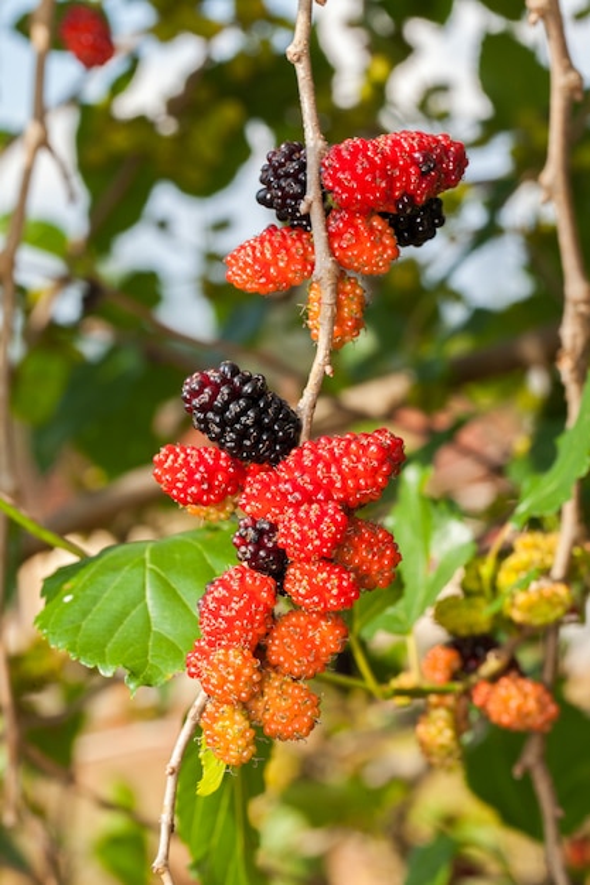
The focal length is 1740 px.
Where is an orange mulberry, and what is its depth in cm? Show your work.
Location: (272, 260)
Edges: (227, 276), (313, 246)
Apparent span = sqrt((313 - 227)**2 + (276 - 246)**2) = 91 px
True span ~ 1.8 cm
Distance = focal length * true span / apparent span = 1740 * 1.8 / 91 = 34.4 cm
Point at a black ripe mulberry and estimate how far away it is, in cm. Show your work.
Location: (241, 414)
Edges: (187, 378), (293, 447)
Apparent span = sqrt((293 - 187)**2 + (447 - 378)**2) = 126 px
True span ~ 2.5 cm
Distance = focal length * true span / apparent span = 1740 * 2.5 / 126 = 34.5 cm
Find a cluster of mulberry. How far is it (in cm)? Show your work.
Location: (276, 554)
Edges: (242, 764), (265, 382)
Apparent span = sqrt((265 - 242)**2 + (764 - 382)**2) = 383 px
True span ~ 7.2 cm
Distance = focal length * true span / apparent span = 1740 * 7.2 / 383 = 32.7 cm
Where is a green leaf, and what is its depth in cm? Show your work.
Location: (135, 604)
Edges: (55, 646), (232, 550)
Apparent span = sqrt((232 - 55)**2 + (646 - 550)**2) = 201 px
True span ~ 4.4 cm
Distance = focal length * true span / apparent span = 1740 * 4.4 / 201 = 38.1 cm
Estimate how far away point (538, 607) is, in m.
0.420
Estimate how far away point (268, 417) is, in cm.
33.2
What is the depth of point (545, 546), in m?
0.439
